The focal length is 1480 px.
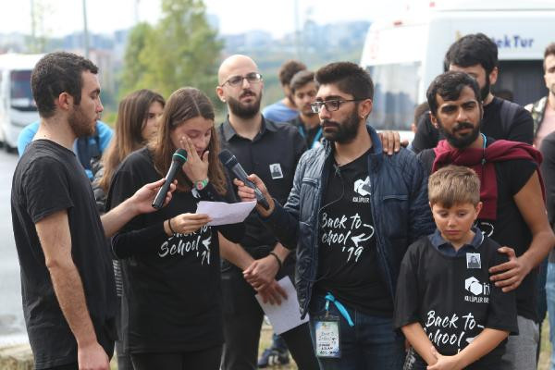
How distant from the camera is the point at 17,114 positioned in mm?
46627

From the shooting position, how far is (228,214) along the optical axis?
6927 millimetres

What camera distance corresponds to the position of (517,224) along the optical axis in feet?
22.9

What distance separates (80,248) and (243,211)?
1.04 m

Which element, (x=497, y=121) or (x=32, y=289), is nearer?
(x=32, y=289)

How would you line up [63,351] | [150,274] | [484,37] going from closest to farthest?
[63,351] → [150,274] → [484,37]

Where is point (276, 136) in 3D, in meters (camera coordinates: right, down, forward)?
(-0.01, -0.31, 9.56)

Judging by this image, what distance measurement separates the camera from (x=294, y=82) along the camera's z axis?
13717 millimetres

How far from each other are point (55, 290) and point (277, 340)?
5851 millimetres

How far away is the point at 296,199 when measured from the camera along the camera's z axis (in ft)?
25.0

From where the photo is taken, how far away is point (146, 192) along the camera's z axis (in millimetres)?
6871

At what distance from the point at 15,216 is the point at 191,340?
1279 millimetres

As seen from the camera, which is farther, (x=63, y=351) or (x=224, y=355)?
(x=224, y=355)

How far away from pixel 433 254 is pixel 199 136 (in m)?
1.35

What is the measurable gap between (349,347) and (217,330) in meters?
0.69

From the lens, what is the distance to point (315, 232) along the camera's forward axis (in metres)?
7.14

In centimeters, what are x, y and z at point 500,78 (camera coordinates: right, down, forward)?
(244, -117, 1622)

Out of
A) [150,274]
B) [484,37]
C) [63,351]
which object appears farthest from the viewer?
[484,37]

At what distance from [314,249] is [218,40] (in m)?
70.6

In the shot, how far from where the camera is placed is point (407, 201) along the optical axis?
23.0 ft

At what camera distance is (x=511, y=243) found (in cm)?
698

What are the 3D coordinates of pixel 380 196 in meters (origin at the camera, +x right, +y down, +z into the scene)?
(0.48, 0.05, 6.95)

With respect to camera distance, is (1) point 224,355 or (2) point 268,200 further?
(1) point 224,355
